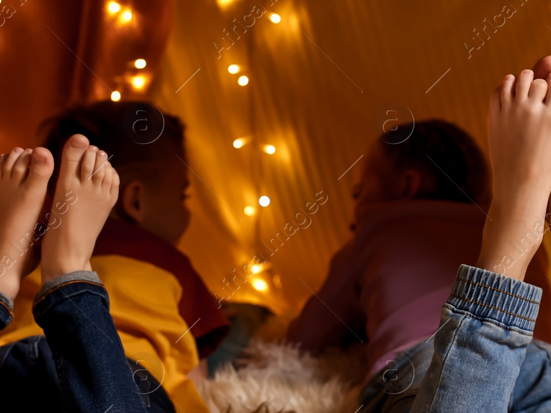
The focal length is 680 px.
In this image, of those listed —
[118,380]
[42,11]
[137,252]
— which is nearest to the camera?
[118,380]

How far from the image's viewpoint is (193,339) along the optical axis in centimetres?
101

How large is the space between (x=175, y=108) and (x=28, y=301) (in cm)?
51

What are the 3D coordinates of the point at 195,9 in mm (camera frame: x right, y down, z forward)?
(-158, -387, 1368)

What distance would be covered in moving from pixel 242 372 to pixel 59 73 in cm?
66

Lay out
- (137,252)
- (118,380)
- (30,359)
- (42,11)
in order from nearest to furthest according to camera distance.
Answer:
(118,380), (30,359), (137,252), (42,11)

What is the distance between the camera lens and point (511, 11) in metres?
1.45

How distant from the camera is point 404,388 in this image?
2.45 feet

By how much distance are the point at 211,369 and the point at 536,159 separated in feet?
2.05

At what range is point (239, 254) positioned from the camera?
1.31 meters

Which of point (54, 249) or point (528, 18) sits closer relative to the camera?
point (54, 249)

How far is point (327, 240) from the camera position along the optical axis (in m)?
1.36

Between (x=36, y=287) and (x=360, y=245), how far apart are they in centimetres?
54

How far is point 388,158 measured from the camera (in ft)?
4.32

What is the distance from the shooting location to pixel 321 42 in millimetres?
1453

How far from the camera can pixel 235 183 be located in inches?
52.9

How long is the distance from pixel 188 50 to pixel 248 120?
0.18 meters

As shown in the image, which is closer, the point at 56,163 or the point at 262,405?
the point at 262,405

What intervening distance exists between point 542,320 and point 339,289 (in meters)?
0.34

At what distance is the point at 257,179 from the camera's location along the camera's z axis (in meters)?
1.37

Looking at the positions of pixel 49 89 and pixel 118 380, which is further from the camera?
pixel 49 89

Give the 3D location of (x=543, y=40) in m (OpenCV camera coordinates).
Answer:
(0.55, -0.34, 1.44)

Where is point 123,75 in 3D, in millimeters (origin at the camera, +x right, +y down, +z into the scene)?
(-289, -249, 1310)
